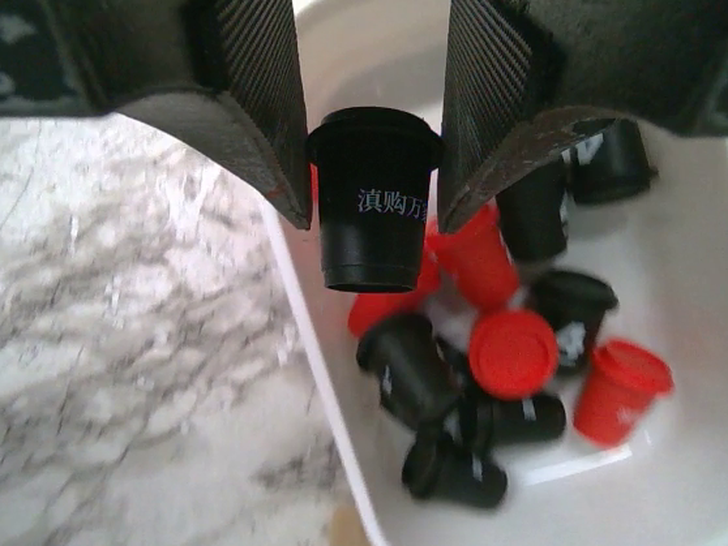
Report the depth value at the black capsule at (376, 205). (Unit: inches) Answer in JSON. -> {"estimate_in": 4.9}
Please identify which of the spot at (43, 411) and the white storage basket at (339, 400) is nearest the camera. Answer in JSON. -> {"estimate": "white storage basket at (339, 400)"}
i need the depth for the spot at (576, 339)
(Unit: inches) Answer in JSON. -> {"estimate_in": 8.4}
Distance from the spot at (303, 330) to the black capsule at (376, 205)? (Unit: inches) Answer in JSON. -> {"estimate_in": 3.0}
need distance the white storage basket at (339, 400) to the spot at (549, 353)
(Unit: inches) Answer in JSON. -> {"estimate_in": 3.4}
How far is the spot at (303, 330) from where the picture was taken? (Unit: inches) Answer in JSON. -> {"estimate_in": 7.4}
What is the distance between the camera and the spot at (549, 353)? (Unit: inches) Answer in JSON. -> {"estimate_in": 8.0}
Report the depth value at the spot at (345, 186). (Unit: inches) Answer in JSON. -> {"estimate_in": 5.0}
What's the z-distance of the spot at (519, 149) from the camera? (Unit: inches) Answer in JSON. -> {"estimate_in": 3.4}
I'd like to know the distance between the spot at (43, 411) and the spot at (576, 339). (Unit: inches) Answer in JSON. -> {"estimate_in": 10.7}
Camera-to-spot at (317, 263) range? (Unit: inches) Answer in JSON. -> {"estimate_in": 8.4}
